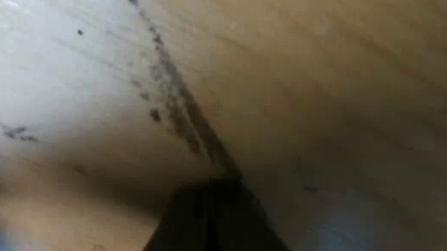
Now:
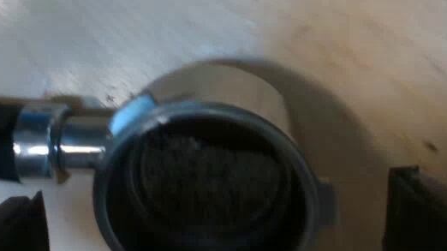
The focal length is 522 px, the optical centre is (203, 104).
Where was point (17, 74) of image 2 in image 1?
out of view
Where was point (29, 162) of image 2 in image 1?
out of view
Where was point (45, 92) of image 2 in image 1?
out of view
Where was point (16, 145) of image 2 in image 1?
out of view
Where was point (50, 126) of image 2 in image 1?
out of view
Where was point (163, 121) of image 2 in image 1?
out of view
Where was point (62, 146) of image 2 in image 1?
out of view
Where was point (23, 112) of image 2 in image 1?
out of view
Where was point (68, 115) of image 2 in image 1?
out of view
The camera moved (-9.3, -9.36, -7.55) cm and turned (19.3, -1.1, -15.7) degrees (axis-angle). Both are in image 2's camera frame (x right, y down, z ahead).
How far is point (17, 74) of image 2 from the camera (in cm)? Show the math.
Match in image 1: out of view, so can't triangulate
Depth by eye ≈ 18.0 cm
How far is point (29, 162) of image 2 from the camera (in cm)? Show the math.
Match in image 1: out of view, so can't triangulate
Depth by eye ≈ 15.9 cm
